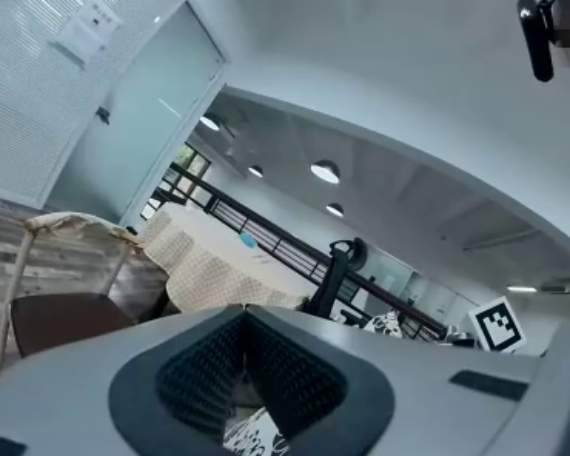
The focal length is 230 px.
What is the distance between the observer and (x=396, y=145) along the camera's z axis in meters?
1.90

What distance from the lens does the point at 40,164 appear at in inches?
46.90

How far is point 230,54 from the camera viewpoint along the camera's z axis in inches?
87.86

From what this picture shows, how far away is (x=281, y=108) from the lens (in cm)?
233.6

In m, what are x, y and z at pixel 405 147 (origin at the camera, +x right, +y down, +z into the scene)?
(1.050, -0.650, 1.860)

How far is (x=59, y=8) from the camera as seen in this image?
0.68 metres

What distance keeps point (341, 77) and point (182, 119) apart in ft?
5.88

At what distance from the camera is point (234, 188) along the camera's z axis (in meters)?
6.71

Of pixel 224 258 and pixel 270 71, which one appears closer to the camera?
pixel 224 258

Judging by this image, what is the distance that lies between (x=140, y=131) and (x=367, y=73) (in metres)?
2.40

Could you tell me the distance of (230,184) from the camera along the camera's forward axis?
21.981 ft

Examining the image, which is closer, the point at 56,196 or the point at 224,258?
the point at 224,258

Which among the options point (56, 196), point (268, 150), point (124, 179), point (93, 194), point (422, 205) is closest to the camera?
point (56, 196)

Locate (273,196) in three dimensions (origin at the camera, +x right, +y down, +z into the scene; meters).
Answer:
(-0.322, -0.910, 6.766)

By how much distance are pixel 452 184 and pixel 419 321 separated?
3.07 m

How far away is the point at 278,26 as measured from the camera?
247.5 cm

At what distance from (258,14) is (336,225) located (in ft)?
17.05

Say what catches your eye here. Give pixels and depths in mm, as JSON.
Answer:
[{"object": "chair", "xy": [60, 324], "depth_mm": 442}]
